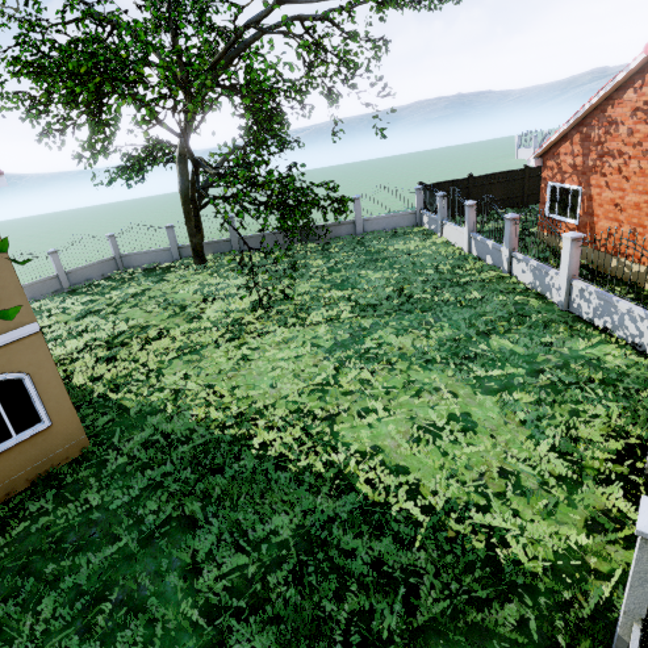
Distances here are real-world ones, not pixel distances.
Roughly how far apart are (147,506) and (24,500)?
9.70 ft

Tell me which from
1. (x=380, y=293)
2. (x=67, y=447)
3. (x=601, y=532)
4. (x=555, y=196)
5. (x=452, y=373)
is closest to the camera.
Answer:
(x=601, y=532)

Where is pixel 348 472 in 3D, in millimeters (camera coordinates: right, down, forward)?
(458, 2874, 8283)

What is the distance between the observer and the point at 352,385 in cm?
1099

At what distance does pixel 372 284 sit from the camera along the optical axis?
17372 mm

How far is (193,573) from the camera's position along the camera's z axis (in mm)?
6751

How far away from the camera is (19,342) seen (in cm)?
828

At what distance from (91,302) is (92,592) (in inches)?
672

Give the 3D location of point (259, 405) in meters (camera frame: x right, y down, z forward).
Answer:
(-1.66, 2.05, 10.59)

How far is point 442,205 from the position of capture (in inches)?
859

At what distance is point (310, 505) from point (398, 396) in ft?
12.6

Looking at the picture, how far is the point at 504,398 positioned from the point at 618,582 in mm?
3996

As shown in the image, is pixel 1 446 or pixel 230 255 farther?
pixel 230 255

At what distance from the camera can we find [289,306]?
1635 cm

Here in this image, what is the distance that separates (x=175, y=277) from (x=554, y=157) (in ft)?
60.1

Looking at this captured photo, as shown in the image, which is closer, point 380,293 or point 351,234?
point 380,293

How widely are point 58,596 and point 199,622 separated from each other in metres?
2.48

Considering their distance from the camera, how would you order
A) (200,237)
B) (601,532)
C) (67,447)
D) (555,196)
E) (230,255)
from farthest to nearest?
(230,255), (200,237), (555,196), (67,447), (601,532)

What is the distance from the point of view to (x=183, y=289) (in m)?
20.4

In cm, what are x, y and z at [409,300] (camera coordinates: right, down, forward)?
(309, -88, 1571)

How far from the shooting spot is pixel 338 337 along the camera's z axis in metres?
13.7

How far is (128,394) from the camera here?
460 inches

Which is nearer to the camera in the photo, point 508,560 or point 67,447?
point 508,560
